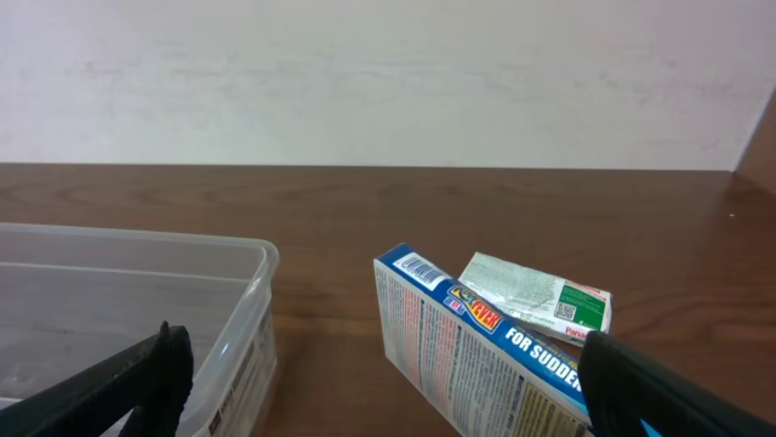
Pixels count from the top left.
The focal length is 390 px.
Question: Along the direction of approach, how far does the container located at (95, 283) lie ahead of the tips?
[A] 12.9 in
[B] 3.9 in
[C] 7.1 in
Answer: [C] 7.1 in

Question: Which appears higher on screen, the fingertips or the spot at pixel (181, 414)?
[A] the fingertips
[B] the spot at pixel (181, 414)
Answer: [A] the fingertips

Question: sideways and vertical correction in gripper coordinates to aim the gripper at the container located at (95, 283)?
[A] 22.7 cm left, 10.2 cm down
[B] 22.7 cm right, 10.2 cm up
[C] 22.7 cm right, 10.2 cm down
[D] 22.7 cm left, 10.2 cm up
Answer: [A] 22.7 cm left, 10.2 cm down

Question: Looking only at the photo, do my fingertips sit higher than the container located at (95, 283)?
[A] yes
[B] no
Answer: [B] no

